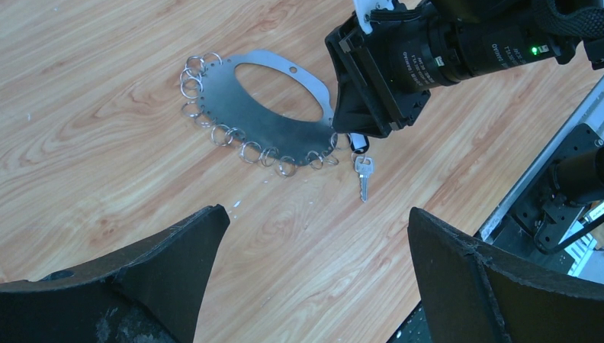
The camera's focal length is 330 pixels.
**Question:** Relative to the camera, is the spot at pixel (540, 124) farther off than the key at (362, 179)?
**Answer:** yes

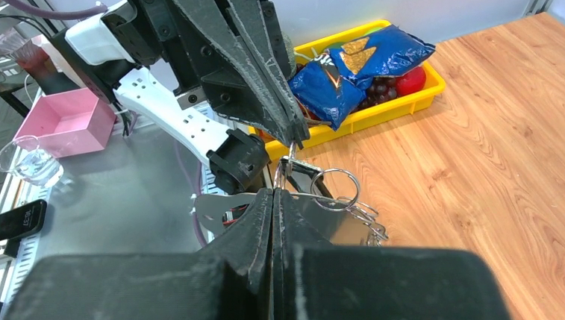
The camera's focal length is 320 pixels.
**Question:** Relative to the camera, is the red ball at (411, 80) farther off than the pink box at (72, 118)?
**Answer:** no

